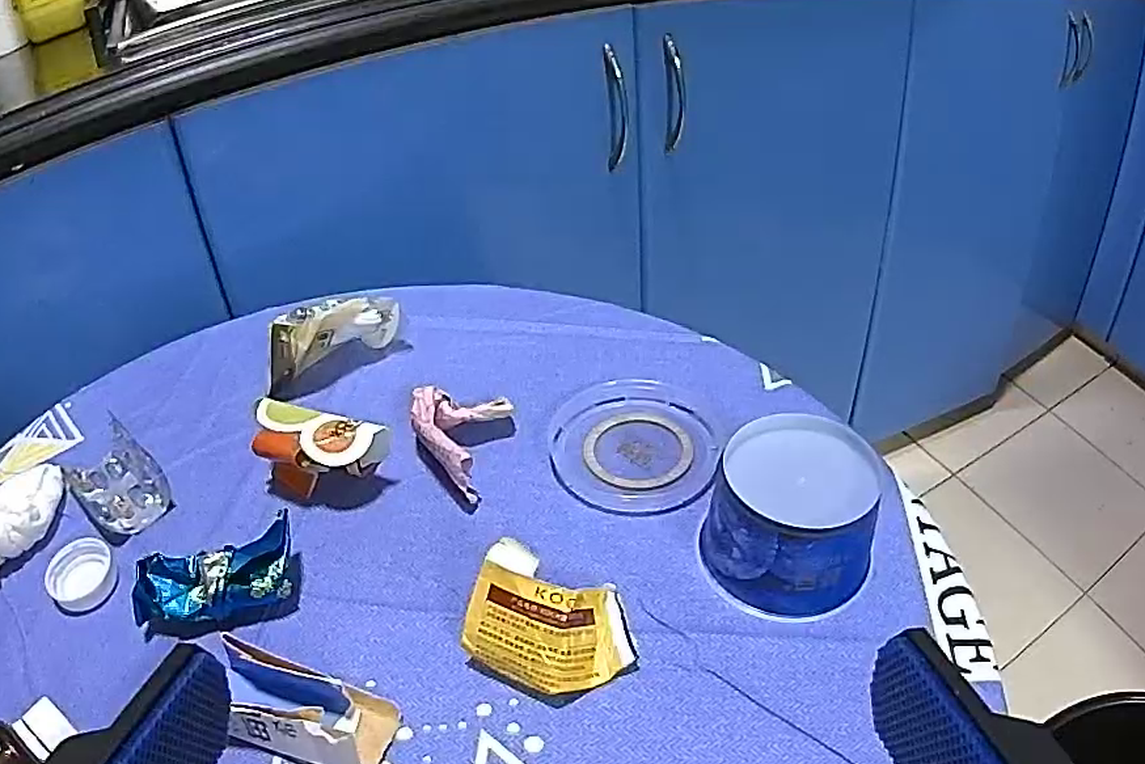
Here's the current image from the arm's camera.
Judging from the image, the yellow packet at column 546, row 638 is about seven centimetres long.
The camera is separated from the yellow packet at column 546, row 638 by thirty centimetres.
